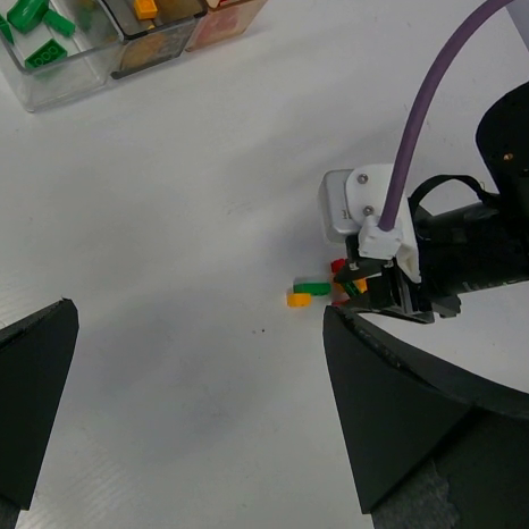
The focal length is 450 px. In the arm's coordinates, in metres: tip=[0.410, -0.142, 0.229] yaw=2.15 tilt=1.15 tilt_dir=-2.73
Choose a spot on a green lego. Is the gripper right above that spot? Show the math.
Green lego: pixel (55, 21)
Going straight down, the gripper lands at: (109, 342)
Offset right in the picture ≈ -0.067 m
Offset up in the picture ≈ 0.259 m
Picture right, in the arm's axes = (cos(yaw), sin(yaw)) = (cos(2.15), sin(2.15)) = (-0.547, 0.837)
Picture up, in the arm's axes = (-sin(yaw), cos(yaw)) = (-0.837, -0.547)
Move = offset right × picture right + offset up × picture up = -0.067 × (-0.547, 0.837) + 0.259 × (-0.837, -0.547) = (-0.180, -0.198) m
Target = tip + move = (0.410, -0.142) + (-0.180, -0.198) = (0.230, -0.340) m
Length of the move = √((-0.180)² + (-0.198)²) = 0.268 m
Lined up (within 0.02 m)? 0.268 ≥ 0.02, so no
